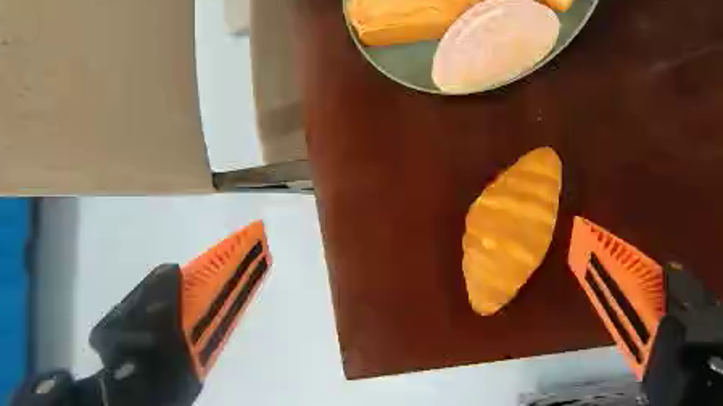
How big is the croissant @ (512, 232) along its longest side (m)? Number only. 0.128
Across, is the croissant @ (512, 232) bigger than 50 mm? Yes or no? yes
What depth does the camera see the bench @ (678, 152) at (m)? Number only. 0.303
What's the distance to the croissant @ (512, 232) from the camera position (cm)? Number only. 29.2
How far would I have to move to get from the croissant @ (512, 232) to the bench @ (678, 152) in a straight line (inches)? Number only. 5.9
